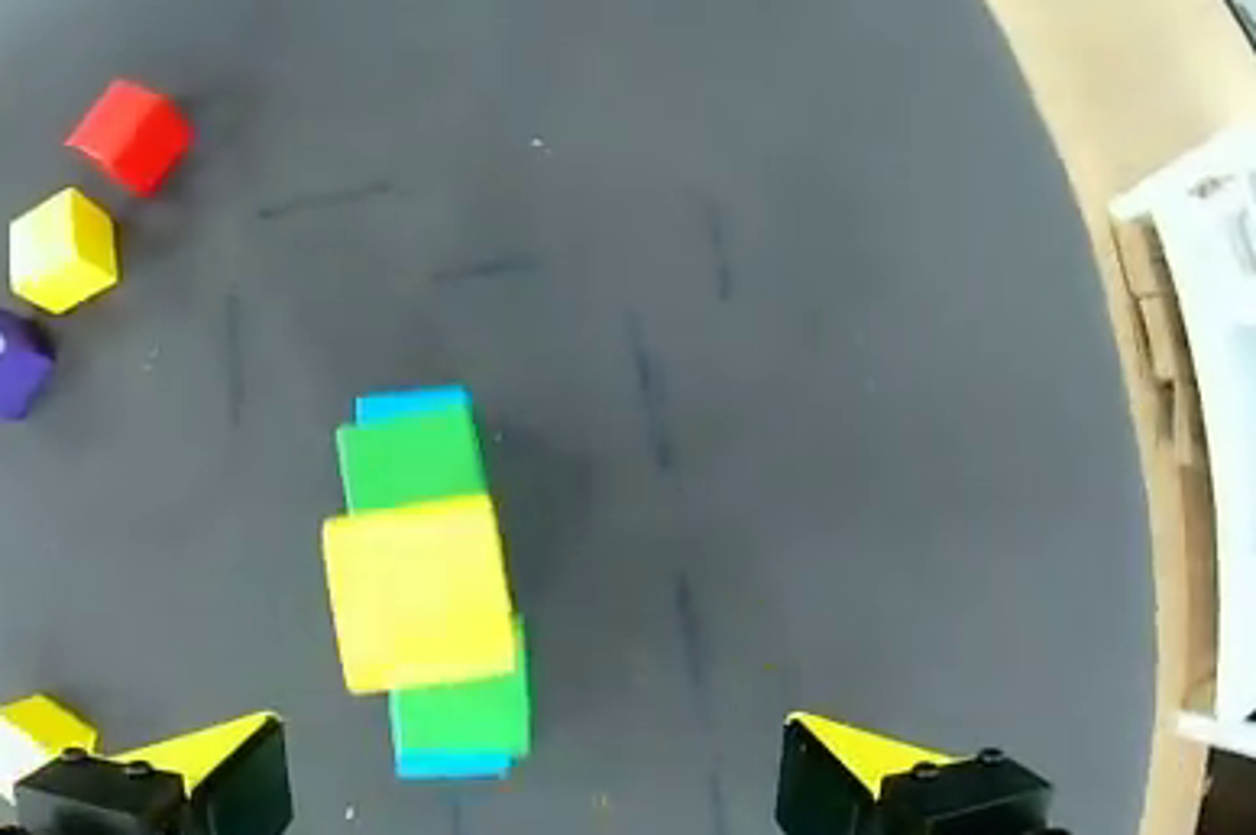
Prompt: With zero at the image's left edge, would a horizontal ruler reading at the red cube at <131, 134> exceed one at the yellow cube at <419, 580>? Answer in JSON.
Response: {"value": "no"}

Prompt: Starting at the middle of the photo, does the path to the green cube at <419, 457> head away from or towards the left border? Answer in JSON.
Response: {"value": "towards"}

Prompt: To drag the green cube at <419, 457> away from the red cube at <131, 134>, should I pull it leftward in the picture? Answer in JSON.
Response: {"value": "no"}

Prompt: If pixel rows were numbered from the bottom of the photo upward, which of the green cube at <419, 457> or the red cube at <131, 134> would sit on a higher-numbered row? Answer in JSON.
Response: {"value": "the red cube"}

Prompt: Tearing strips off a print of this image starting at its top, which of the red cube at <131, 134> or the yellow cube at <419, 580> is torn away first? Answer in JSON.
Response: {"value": "the red cube"}

